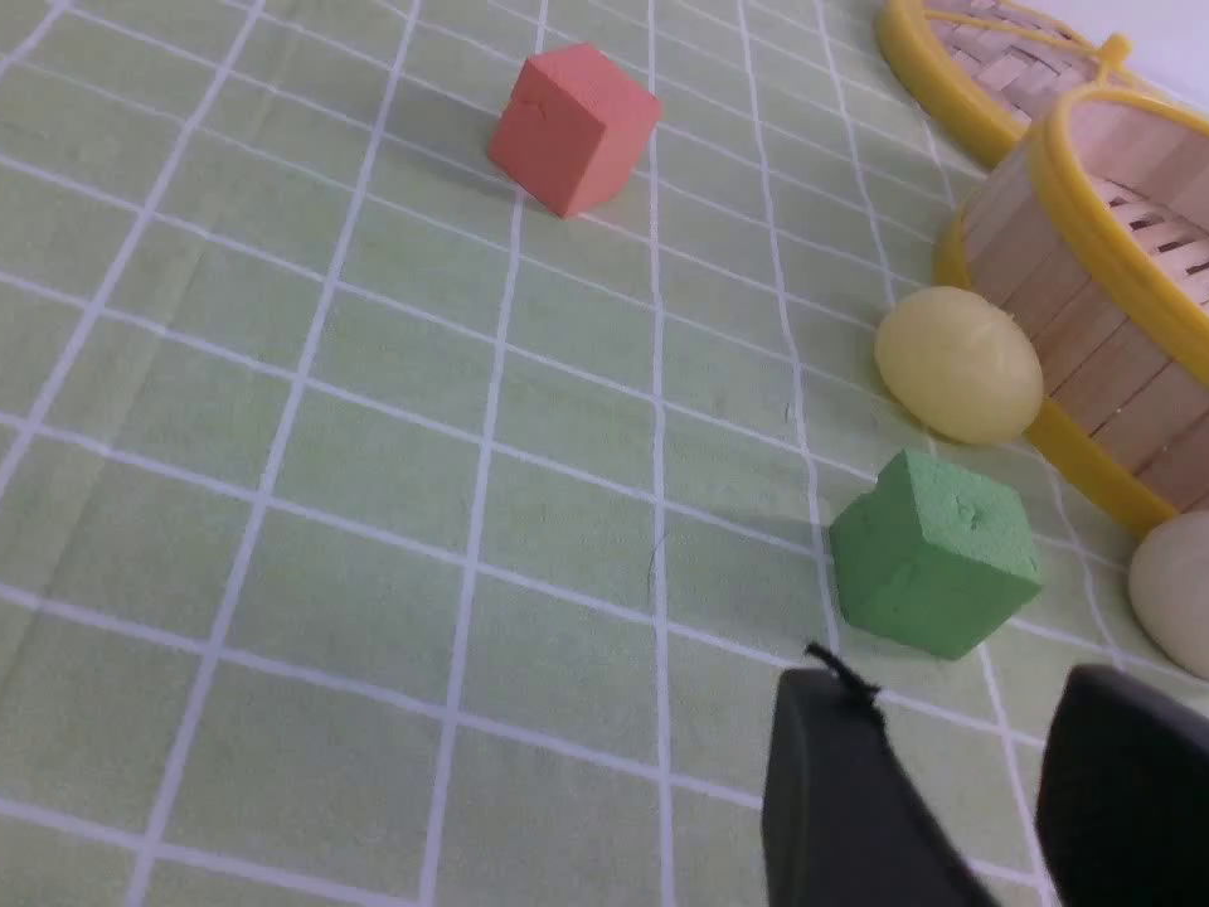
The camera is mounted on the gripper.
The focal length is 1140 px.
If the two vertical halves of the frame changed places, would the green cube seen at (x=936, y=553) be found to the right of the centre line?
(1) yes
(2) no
2
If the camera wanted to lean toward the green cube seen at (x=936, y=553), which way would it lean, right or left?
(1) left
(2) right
2
